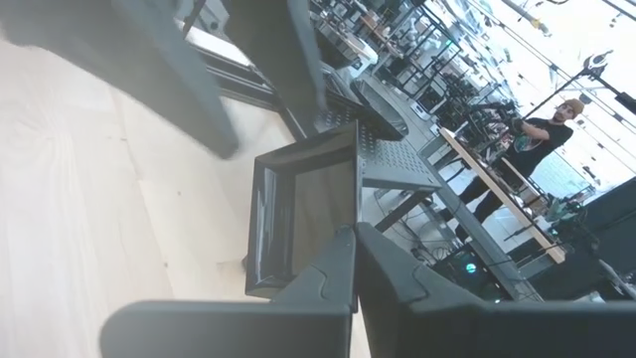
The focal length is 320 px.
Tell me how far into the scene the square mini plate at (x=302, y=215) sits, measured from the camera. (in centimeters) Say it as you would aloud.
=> Fourteen centimetres
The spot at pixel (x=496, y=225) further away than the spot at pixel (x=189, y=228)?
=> Yes
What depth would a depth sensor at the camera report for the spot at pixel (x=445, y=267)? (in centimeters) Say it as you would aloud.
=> Two hundred twenty-nine centimetres
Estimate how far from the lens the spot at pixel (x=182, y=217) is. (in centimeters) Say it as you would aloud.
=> Thirty-one centimetres
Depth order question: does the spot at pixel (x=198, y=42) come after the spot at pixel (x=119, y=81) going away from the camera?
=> Yes
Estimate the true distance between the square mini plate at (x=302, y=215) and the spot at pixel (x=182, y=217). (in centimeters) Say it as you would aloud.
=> Twenty-one centimetres
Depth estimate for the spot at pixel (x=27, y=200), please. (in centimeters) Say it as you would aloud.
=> Twenty-three centimetres
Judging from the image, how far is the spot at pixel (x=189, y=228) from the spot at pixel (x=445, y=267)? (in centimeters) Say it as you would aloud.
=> Two hundred thirty-one centimetres
